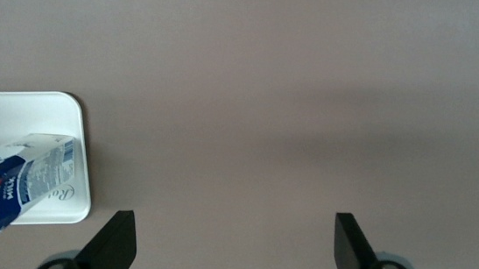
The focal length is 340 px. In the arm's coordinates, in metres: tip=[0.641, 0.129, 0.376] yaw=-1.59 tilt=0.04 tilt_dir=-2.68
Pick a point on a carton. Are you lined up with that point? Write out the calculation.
Carton: at (23, 170)
Spot straight below the gripper: (247, 99)
Offset right in the image ~ -0.284 m
Offset up in the image ~ -0.067 m
Image right, in the arm's axes = (cos(yaw), sin(yaw)) = (cos(-1.59), sin(-1.59)) = (-0.019, -1.000)
Image up, in the arm's axes = (-sin(yaw), cos(yaw)) = (1.000, -0.019)
Move = offset right * image right + offset up * image up = -0.284 * (-0.019, -1.000) + (-0.067) * (1.000, -0.019) = (-0.062, 0.285) m
Target = tip + move = (0.641, 0.129) + (-0.062, 0.285) = (0.579, 0.414) m
Distance to move = sqrt((-0.062)**2 + 0.285**2) = 0.292 m
Lined up (within 0.02 m)? 0.292 >= 0.02, so no
